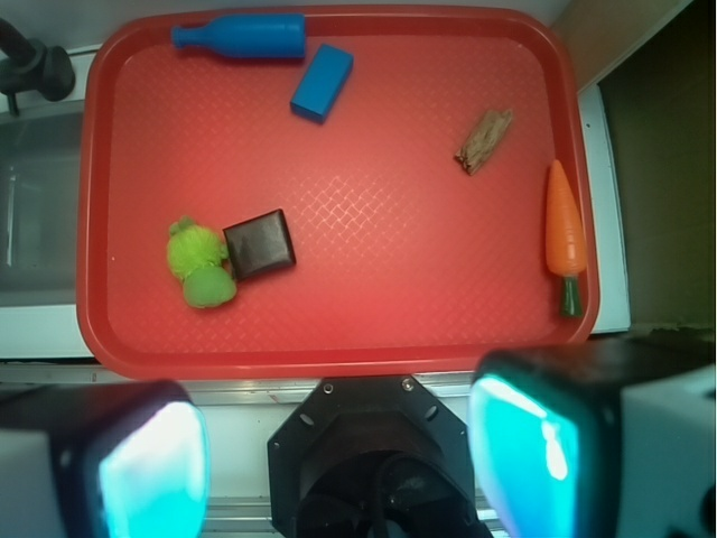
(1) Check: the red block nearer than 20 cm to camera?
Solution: The camera can't see the red block from here.
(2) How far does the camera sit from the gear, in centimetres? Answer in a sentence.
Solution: I'd need a view that shows the gear, and this one doesn't.
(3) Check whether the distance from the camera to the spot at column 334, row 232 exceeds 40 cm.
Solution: No
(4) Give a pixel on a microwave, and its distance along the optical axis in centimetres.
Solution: I don't see the microwave anywhere in the frame.
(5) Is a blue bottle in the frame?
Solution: Yes
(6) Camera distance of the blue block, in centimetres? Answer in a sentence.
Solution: I'd estimate 31.3 cm.
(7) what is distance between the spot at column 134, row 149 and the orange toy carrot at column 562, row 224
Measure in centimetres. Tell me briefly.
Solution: Best guess: 36.8 cm.
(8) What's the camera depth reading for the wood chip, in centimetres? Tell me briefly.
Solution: 31.1 cm from the camera.
